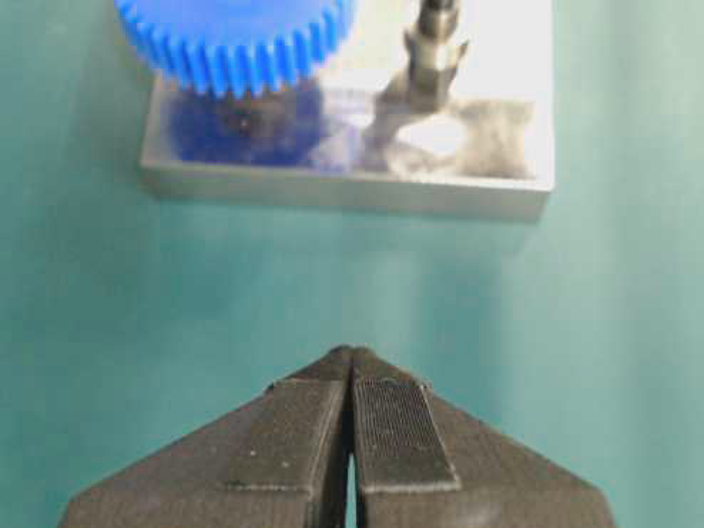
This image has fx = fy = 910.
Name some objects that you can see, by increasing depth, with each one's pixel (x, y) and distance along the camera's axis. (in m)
- blue plastic gear: [221, 47]; 0.281 m
- metal shaft: [435, 46]; 0.315 m
- silver metal base plate: [352, 134]; 0.333 m

